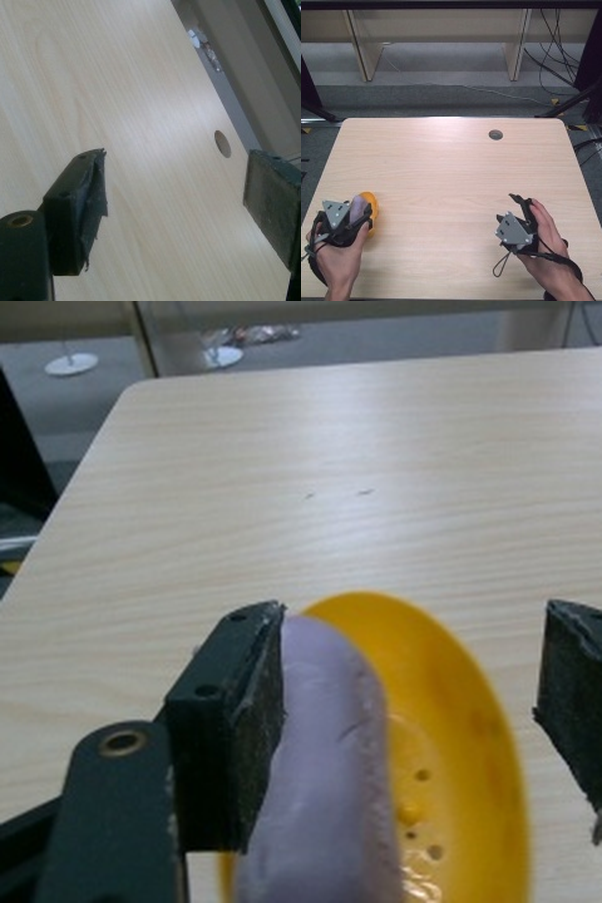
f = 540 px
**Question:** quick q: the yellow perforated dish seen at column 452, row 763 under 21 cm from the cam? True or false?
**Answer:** True

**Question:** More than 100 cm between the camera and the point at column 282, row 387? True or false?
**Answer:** False

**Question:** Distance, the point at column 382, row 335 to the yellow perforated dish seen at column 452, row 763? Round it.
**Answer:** 270 cm

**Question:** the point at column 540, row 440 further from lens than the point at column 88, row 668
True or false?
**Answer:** True

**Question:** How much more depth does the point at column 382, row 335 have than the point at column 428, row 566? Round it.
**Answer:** 224 cm

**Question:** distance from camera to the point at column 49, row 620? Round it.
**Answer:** 27 cm

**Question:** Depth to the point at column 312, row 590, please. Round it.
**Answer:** 26 cm

